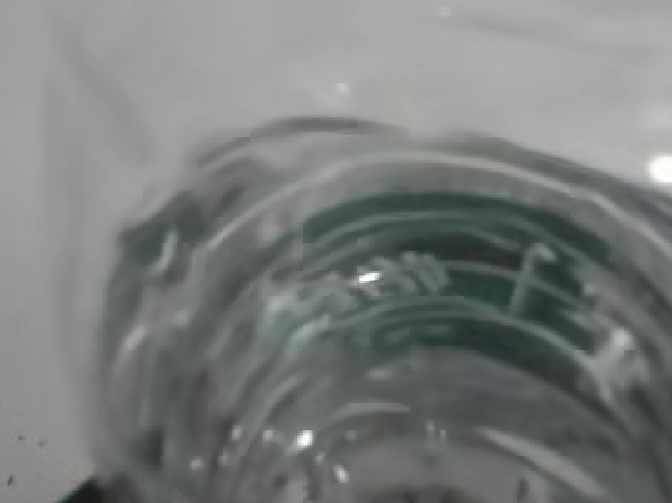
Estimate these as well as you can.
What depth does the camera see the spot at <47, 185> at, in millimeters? 241 mm
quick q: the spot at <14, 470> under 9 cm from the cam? nope
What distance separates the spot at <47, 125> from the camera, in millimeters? 260 mm
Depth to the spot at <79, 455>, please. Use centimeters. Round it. 17 cm
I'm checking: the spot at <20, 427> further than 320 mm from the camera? nope
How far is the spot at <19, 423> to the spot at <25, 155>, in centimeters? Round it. 9 cm
